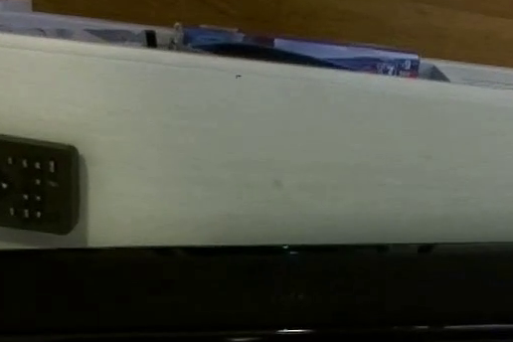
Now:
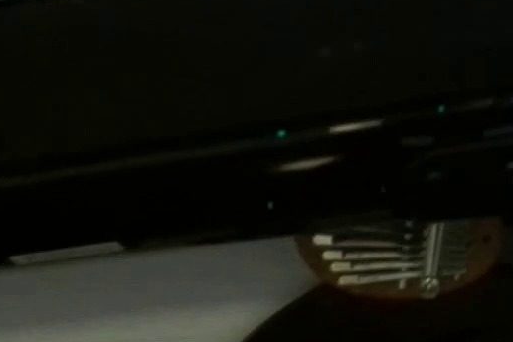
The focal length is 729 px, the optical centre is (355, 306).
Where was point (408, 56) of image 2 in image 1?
[424, 302]
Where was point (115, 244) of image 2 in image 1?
out of view
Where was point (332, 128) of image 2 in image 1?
[395, 327]
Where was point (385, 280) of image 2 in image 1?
out of view
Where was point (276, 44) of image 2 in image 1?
[373, 289]
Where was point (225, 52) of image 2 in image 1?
[352, 289]
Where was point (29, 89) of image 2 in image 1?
[268, 293]
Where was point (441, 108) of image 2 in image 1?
[436, 325]
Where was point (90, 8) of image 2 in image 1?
[293, 261]
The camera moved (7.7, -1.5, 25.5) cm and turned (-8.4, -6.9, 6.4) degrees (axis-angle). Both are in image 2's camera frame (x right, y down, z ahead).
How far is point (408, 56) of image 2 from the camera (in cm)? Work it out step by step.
In image 1: (424, 302)
Lens distortion: small
With the camera's turn undone = (424, 302) rotated by (8.4, 6.9, -6.4) degrees = (508, 180)
Parallax in y = 180 − 56 = 124 px
Pixels from centre = 180 − 306 = -126 px
Depth = (focal length × move down − pixels from centre × move ahead) ÷ parallax = (729 × (-1.5) − (-126) × 25.5) ÷ 124 = (-1093.5 − (-3213)) ÷ 124 = 2119.5 ÷ 124 = 17.1 cm
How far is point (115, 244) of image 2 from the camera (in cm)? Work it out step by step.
In image 1: out of view, so can't triangulate
Depth by eye ≈ 18.7 cm
